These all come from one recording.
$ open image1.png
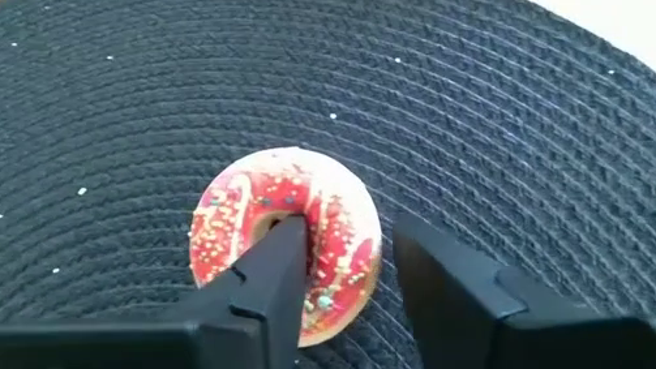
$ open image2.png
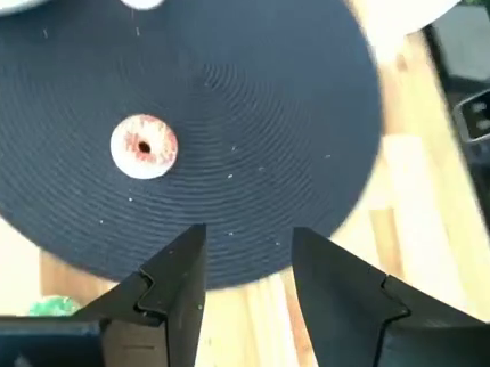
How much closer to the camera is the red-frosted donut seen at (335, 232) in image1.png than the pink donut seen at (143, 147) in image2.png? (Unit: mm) 190 millimeters
